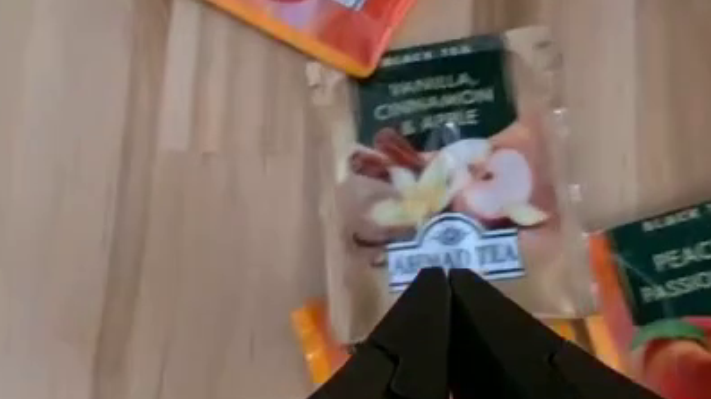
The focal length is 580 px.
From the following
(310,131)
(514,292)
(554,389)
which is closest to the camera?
(554,389)

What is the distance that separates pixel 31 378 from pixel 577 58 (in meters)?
0.171

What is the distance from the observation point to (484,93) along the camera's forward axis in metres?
0.151

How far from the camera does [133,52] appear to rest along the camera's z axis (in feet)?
0.568

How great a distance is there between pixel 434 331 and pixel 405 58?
98mm

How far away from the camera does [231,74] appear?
0.167 meters

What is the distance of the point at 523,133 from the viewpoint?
14.7 centimetres

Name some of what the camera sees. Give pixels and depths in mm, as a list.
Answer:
- green-and-white vanilla sachet (443, 172): 148 mm

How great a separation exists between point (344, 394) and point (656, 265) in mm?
106

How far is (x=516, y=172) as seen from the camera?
145 millimetres

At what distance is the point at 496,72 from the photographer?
0.152 meters

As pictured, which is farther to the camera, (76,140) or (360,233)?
(76,140)

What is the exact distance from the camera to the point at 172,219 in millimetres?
164

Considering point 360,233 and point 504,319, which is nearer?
point 504,319

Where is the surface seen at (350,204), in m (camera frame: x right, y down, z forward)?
(-0.001, 0.001, 0.153)

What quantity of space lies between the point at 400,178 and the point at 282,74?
0.046 meters

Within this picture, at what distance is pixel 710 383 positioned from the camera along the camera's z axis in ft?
0.428

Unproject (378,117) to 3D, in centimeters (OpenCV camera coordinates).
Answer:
(0.7, -2.2, 15.5)
